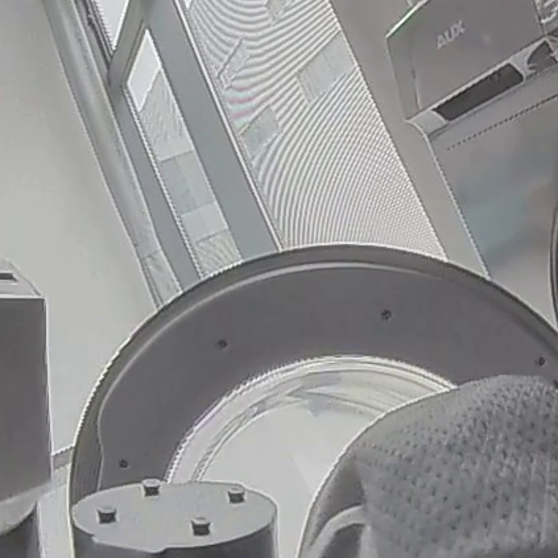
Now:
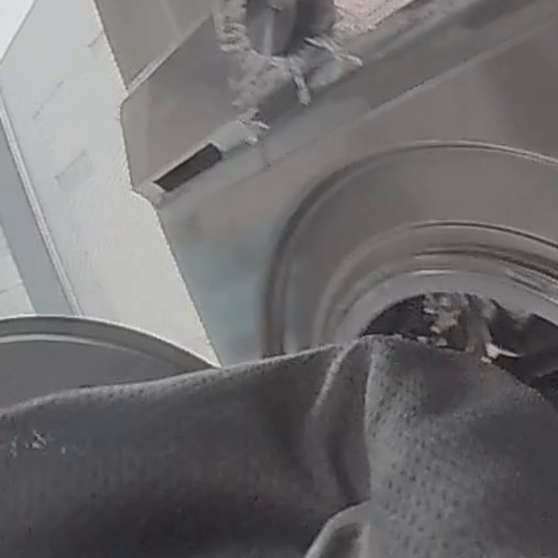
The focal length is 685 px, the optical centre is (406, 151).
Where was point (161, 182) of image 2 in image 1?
[441, 110]
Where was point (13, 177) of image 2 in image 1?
[218, 130]
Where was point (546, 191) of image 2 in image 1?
out of view
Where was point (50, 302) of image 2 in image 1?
[258, 243]
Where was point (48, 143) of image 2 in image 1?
[251, 95]
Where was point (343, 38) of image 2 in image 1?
out of view
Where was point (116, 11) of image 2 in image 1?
out of view
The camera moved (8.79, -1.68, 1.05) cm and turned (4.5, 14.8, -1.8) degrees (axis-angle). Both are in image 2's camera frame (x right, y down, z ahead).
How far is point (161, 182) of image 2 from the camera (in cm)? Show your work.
Same point in image 1: (441, 110)
Lens distortion: too large to triangulate
Estimated depth ≈ 56.3 cm
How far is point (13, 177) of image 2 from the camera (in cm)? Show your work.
Same point in image 1: (218, 130)
Lens distortion: too large to triangulate
Estimated depth ≈ 250.1 cm
